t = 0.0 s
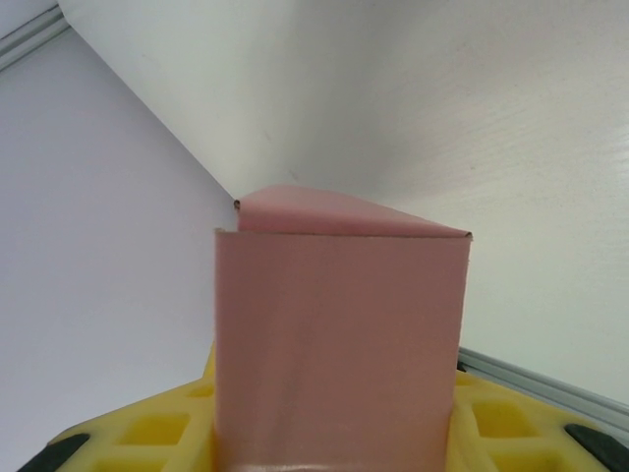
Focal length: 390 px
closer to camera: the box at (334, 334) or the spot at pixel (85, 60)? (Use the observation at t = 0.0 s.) the box at (334, 334)
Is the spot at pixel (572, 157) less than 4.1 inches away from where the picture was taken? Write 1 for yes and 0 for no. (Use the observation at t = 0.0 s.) 0
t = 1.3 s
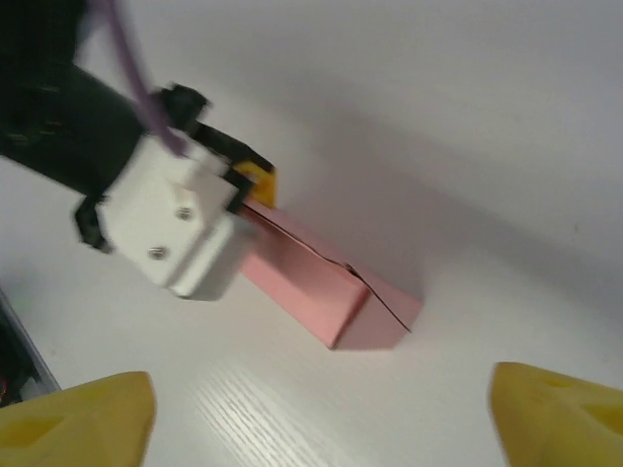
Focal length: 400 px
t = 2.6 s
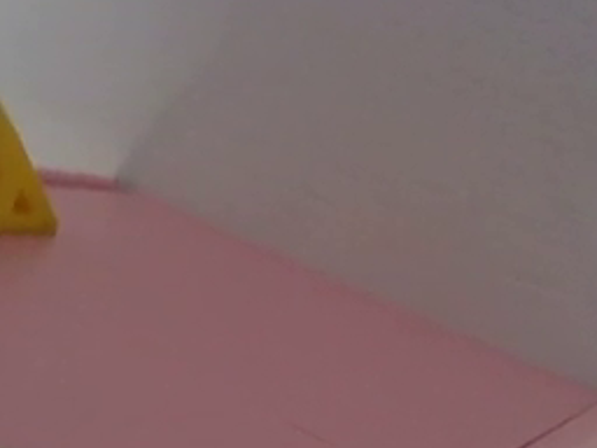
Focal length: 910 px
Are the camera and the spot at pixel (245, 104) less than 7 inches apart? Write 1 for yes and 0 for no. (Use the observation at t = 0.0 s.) 0
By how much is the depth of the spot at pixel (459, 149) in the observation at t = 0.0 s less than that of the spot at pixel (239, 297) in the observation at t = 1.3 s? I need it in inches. 5.8 inches
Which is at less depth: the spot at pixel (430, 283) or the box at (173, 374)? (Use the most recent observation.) the box at (173, 374)
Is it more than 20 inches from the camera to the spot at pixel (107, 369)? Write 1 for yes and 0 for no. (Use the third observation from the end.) 1
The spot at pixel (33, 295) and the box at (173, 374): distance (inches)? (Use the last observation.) 1.3 inches
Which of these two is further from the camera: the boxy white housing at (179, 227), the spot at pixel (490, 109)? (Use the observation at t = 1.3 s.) the spot at pixel (490, 109)
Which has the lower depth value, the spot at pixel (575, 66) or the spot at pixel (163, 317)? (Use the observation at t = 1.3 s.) the spot at pixel (575, 66)
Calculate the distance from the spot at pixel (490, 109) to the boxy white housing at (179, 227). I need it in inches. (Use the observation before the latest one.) 10.4 inches
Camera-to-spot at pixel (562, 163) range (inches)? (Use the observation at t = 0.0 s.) 6.4 inches
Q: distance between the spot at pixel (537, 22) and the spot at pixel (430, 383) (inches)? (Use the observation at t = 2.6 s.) 3.5 inches
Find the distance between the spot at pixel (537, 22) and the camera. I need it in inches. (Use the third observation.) 8.0 inches
